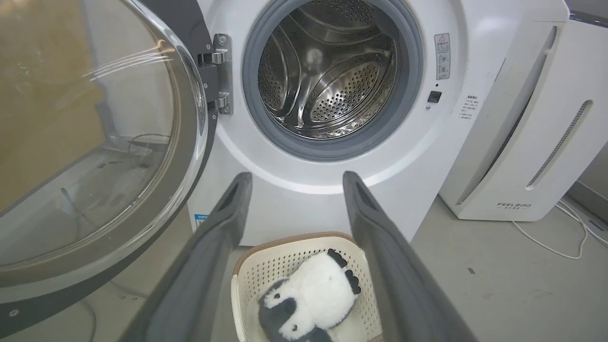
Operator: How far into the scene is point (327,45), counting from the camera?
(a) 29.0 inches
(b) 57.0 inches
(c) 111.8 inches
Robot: (a) 29.0 inches
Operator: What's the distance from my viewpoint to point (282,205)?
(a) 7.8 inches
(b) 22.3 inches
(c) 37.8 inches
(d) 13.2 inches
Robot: (b) 22.3 inches
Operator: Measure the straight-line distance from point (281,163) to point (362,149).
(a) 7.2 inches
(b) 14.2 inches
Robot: (a) 7.2 inches
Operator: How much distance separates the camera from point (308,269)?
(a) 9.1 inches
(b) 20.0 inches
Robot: (b) 20.0 inches
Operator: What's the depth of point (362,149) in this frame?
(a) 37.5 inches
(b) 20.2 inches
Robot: (b) 20.2 inches
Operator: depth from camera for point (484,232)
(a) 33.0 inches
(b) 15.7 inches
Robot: (a) 33.0 inches
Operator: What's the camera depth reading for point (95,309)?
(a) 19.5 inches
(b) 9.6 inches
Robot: (a) 19.5 inches
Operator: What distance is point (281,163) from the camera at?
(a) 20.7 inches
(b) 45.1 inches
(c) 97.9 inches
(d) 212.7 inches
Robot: (a) 20.7 inches
